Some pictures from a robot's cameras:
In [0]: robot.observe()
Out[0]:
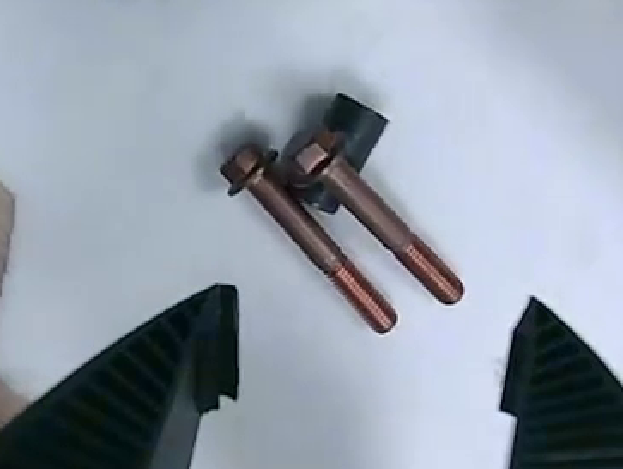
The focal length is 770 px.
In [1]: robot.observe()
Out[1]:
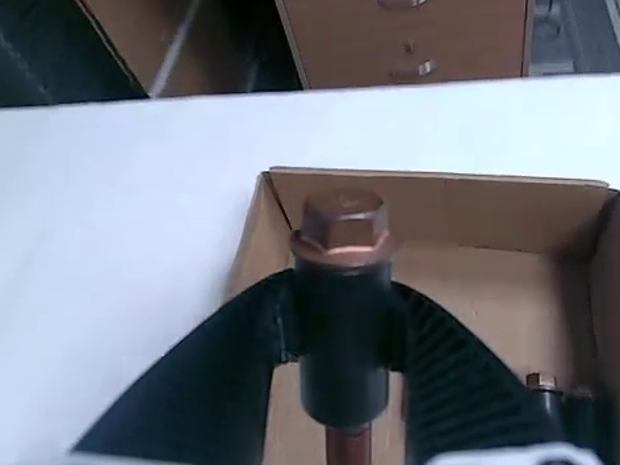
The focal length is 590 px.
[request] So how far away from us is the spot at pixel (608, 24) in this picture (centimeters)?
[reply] 136.9
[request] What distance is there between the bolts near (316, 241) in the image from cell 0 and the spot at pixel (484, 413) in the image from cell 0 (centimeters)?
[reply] 8.0
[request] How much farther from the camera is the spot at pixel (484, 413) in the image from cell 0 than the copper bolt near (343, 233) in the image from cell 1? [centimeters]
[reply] 13.0
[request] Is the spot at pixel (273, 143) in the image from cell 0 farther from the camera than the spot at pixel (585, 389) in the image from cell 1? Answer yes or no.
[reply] no
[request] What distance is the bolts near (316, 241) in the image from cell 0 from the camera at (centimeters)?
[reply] 23.0
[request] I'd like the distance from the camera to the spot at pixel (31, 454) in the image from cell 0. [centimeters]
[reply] 9.2
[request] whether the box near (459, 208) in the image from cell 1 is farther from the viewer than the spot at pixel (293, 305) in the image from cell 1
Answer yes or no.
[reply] yes
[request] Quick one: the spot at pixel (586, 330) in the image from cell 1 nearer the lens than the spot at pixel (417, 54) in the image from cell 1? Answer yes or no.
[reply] yes
